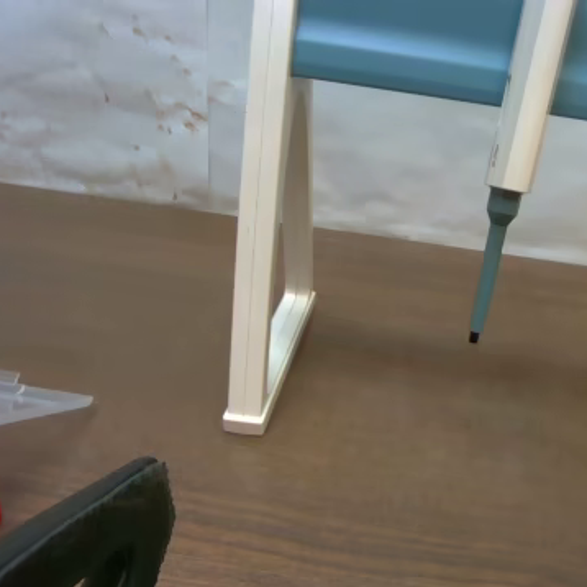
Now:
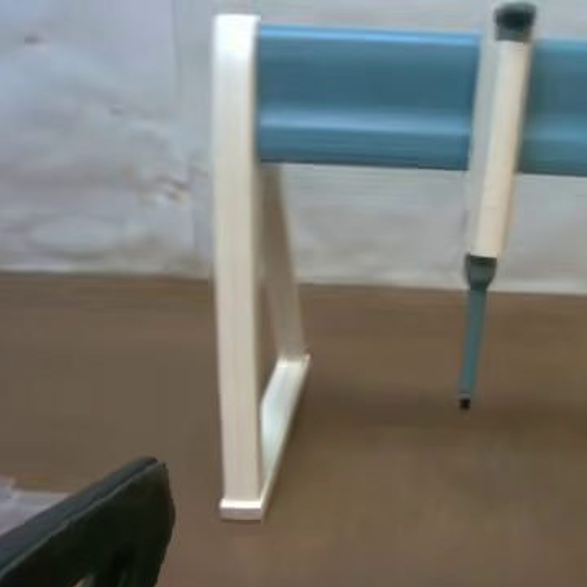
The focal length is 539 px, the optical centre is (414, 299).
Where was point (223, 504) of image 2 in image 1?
[226, 416]
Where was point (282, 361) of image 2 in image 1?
[290, 294]
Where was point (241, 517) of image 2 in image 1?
[243, 431]
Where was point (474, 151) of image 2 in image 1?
[511, 84]
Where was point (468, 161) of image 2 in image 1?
[503, 97]
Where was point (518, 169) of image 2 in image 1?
[552, 110]
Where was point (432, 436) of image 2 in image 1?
[432, 379]
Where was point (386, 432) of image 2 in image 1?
[387, 370]
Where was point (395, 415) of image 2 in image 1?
[398, 356]
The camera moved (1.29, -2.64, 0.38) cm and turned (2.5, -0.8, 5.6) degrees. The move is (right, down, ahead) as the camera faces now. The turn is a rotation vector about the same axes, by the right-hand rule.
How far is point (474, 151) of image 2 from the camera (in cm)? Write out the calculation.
In image 1: (511, 84)
Lens distortion: small
Without the rotation = (511, 84) rotated by (-2.5, 0.8, -5.6) degrees = (497, 102)
Shift in y = 102 − 151 = -49 px
Pixels from centre = 102 − 299 = -197 px
Depth = (focal length × move down − pixels from centre × move ahead) ÷ shift = (539 × (-2.64) − (-197) × 0.38) ÷ (-49) = (-1422.96 − (-74.86)) ÷ (-49) = -1348.1 ÷ (-49) = 27.5 cm
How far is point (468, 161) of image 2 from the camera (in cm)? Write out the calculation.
In image 1: (503, 97)
Lens distortion: small
Without the rotation = (503, 97) rotated by (-2.5, 0.8, -5.6) degrees = (491, 115)
Shift in y = 115 − 161 = -46 px
Pixels from centre = 115 − 299 = -184 px
Depth = (focal length × move down − pixels from centre × move ahead) ÷ shift = (539 × (-2.64) − (-184) × 0.38) ÷ (-46) = (-1422.96 − (-69.92)) ÷ (-46) = -1353.04 ÷ (-46) = 29.4 cm
